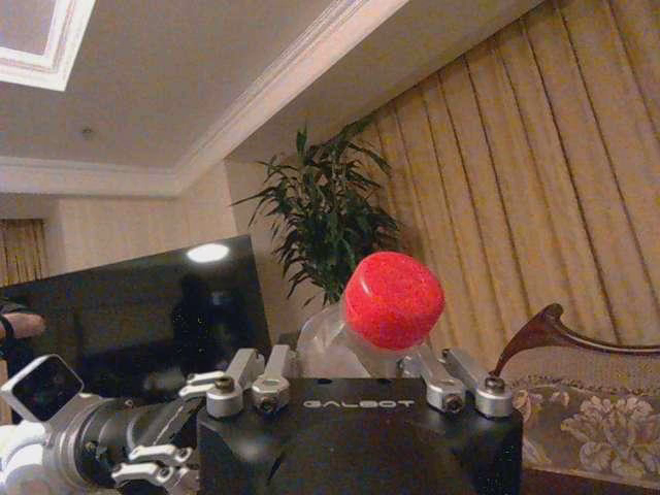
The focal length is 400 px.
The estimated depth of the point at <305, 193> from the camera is 2.43 meters.
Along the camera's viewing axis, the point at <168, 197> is 3.30 meters out.
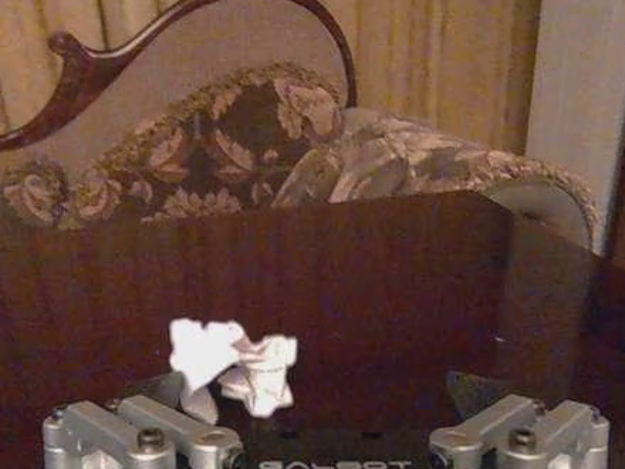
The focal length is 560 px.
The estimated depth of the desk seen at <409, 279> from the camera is 0.37 meters.
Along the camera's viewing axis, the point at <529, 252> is 0.40 meters out.
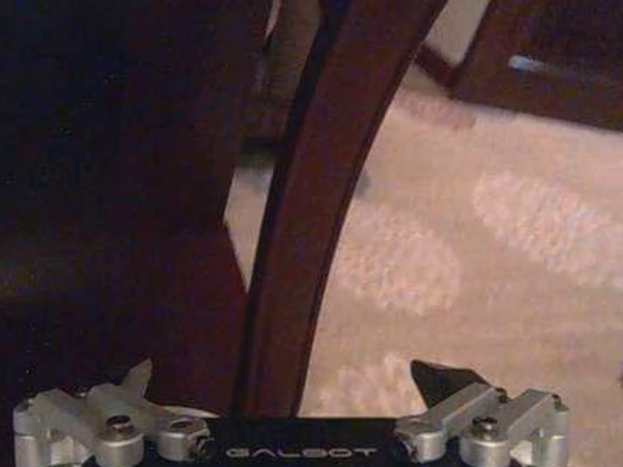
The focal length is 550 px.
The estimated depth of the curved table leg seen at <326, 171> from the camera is 0.46 meters.
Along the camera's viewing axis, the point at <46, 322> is 0.68 meters out.
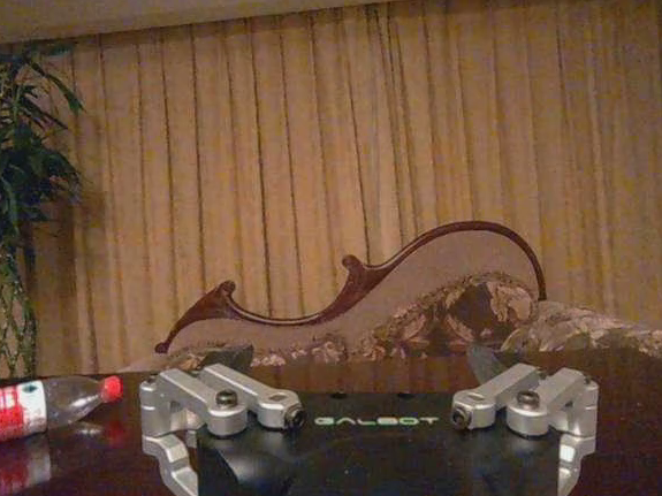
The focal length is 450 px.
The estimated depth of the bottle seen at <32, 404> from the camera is 0.54 meters.
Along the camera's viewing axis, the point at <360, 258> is 2.43 meters out.
